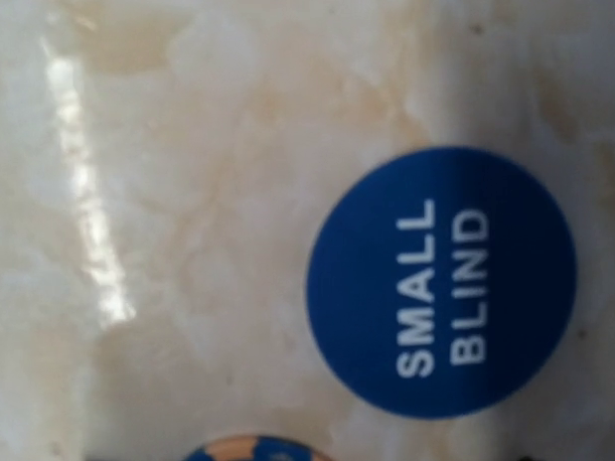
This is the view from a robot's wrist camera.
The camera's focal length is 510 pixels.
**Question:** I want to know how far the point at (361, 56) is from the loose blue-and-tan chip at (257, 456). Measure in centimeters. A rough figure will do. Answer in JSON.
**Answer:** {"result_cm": 7}

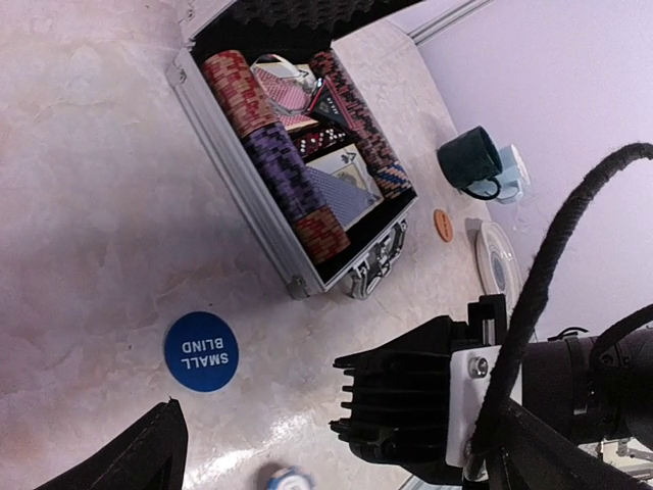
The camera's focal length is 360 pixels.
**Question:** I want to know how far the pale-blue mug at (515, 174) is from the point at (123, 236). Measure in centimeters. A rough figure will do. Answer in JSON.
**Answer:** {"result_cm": 59}

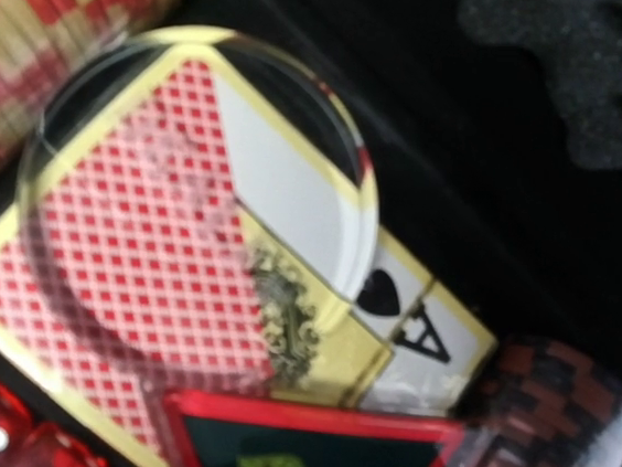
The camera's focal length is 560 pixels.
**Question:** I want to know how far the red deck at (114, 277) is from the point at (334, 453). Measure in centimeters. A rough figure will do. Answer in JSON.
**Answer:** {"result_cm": 5}

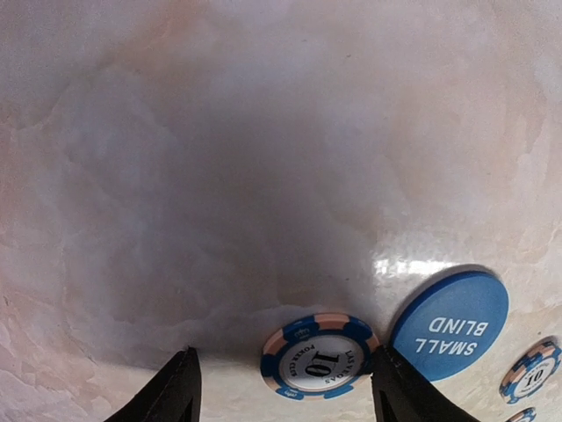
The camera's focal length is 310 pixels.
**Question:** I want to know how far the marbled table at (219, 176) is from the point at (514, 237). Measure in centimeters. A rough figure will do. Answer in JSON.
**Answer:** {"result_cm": 10}

